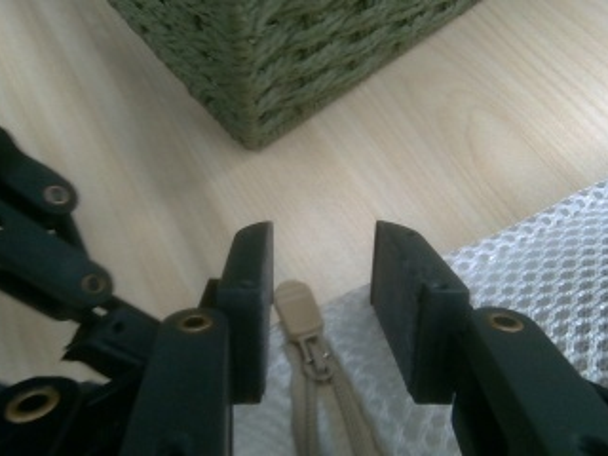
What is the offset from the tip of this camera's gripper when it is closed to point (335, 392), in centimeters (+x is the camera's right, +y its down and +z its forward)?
(0.5, 3.9, 0.2)

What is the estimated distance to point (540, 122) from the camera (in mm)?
193

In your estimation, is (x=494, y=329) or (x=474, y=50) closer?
(x=494, y=329)

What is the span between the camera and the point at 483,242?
0.523ft

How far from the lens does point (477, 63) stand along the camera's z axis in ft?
0.669

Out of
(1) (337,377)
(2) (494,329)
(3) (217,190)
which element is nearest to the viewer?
(2) (494,329)

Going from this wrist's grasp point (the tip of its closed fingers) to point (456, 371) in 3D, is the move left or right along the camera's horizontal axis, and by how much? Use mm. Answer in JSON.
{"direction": "right", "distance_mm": 22}

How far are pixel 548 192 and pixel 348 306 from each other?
0.103m

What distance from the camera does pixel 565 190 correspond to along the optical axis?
18.1 centimetres

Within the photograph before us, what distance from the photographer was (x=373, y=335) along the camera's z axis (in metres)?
0.130

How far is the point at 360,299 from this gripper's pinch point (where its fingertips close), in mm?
46

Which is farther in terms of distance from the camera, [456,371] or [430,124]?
[430,124]

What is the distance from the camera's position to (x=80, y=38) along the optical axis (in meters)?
0.200

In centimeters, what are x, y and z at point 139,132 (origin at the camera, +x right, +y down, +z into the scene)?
(-7.4, -4.3, 18.2)

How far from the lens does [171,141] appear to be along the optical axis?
0.593 feet

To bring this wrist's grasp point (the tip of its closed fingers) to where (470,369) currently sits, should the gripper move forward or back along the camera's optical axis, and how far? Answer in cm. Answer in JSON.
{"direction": "back", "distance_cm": 4.6}

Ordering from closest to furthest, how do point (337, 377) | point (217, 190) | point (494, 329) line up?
point (494, 329), point (337, 377), point (217, 190)

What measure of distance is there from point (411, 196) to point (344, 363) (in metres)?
0.083

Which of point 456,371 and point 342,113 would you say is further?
point 342,113

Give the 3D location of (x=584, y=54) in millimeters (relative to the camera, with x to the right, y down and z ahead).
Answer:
(138, -86, 209)

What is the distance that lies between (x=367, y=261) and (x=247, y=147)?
70 millimetres

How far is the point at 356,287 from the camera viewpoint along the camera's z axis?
0.527ft

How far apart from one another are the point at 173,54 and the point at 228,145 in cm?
4.5

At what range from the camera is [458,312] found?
7.1 cm

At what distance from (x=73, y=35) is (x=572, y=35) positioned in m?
0.251

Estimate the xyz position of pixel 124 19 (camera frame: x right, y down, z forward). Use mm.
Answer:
(-92, -106, 206)

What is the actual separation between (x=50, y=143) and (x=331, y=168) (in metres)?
0.125
